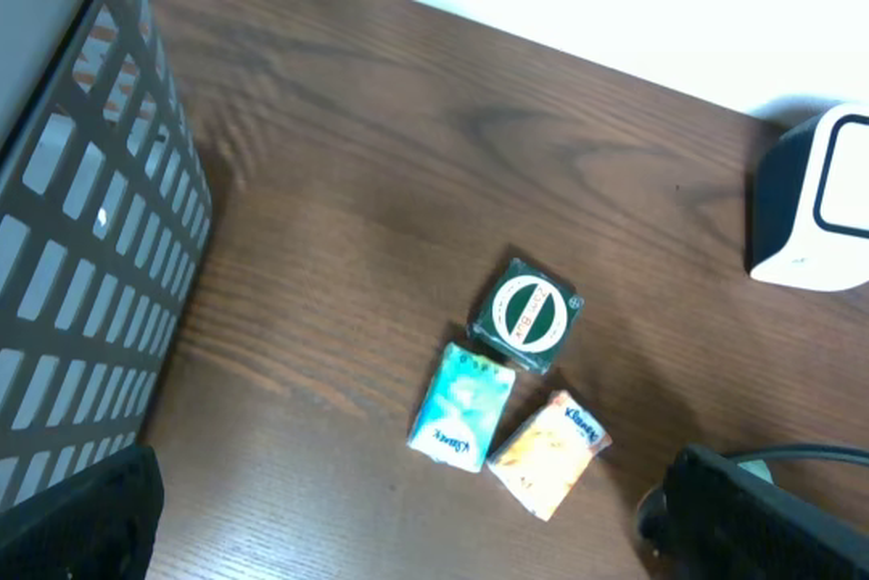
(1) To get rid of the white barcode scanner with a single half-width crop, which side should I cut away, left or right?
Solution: right
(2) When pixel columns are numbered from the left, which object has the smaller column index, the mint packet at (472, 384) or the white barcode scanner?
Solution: the mint packet
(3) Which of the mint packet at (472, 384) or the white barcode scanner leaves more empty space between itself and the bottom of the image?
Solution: the white barcode scanner
